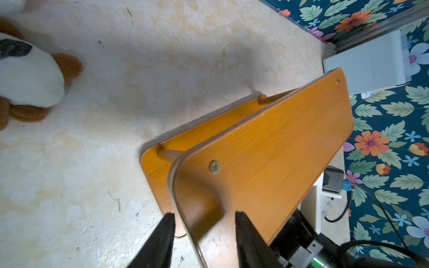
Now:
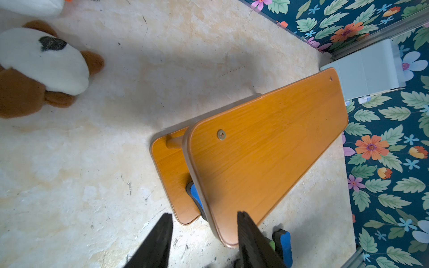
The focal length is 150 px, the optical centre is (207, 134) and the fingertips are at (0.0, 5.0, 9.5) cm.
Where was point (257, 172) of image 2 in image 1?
[256, 202]
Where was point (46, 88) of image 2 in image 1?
[11, 102]
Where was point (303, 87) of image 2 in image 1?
[308, 94]
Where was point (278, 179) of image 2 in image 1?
[279, 205]
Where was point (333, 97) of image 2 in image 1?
[339, 102]
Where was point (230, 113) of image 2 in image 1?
[225, 138]
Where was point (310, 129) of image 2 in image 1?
[315, 142]
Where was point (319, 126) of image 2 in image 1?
[324, 136]
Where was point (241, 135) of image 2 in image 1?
[239, 163]
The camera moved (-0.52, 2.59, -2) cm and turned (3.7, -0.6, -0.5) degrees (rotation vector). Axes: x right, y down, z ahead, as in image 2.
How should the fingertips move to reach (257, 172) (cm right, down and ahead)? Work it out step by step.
In image 1: (256, 202)
Lens distortion: small
Corrected for the turn = (256, 202) rotated by (-3.7, 0.6, 0.5) degrees = (259, 215)
Disparity in y = 215 - 172 = 43 px
Pixels from centre = 215 - 134 = 81 px
Depth = (focal length * move down - pixels from centre * move ahead) / disparity = (150 * 2.59 - 81 * (-2)) / 43 = (388.5 - (-162)) / 43 = 550.5 / 43 = 12.8 cm
Right of the camera: about 4.3 cm
Down from the camera: about 3.0 cm
From the fingertips = (right, down, depth) - fingertips = (4.3, 3.0, 12.8) - (0.0, 5.0, 9.5) = (4.3, -2.0, 3.3) cm
Would closing now pinch that exact spot? no
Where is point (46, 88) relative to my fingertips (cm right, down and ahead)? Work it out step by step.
In image 1: (11, 102)
Lens distortion: small
Corrected for the turn = (11, 102) rotated by (-3.7, 0.6, 0.5) degrees = (18, 111)
Disparity in x = 18 - 46 = -28 px
Pixels from centre = 18 - 207 = -189 px
Depth = (focal length * move right - pixels from centre * move ahead) / disparity = (150 * (-0.52) - (-189) * (-2)) / (-28) = (-78 - 378) / (-28) = -456 / (-28) = 16.3 cm
Right of the camera: about -17.6 cm
Down from the camera: about -4.7 cm
From the fingertips = (right, down, depth) - fingertips = (-17.6, -4.7, 16.3) - (0.0, 5.0, 9.5) = (-17.6, -9.7, 6.8) cm
Would closing now pinch that exact spot? no
